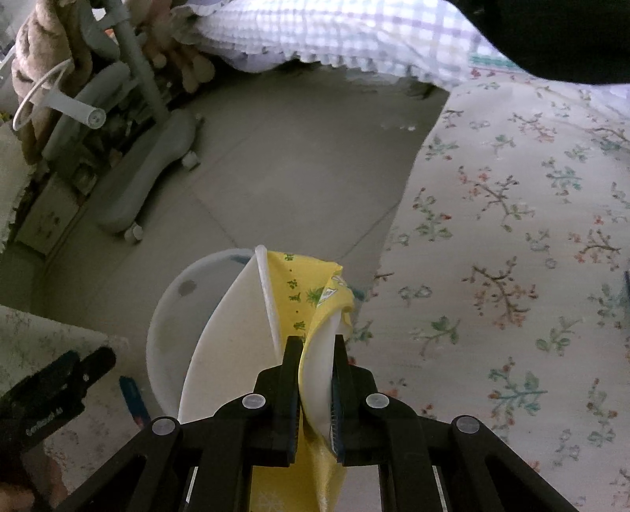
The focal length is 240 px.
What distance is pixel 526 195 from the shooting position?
16.3cm

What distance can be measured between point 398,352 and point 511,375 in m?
0.078

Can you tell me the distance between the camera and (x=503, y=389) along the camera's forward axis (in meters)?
0.118

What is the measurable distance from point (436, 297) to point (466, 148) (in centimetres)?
14.8

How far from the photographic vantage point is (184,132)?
2.835 feet

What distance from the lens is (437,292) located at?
0.535 feet

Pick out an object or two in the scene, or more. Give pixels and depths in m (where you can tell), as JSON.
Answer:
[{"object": "crumpled yellow-and-white paper cup", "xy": [303, 315]}, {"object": "floral bedsheet", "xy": [512, 221], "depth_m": 0.160}]

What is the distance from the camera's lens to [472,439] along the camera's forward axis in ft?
0.168

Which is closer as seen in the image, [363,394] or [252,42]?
[363,394]

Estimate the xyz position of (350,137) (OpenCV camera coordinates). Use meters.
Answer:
(0.107, -0.348, 0.695)

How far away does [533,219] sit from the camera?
153 millimetres

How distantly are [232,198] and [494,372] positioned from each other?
736 millimetres

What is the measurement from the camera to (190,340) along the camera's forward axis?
280mm

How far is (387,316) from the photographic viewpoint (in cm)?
17.0

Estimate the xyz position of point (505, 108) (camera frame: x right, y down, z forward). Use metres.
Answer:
(0.205, -0.162, 0.195)

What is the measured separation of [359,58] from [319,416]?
0.572 meters

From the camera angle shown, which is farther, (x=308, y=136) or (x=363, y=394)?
(x=308, y=136)
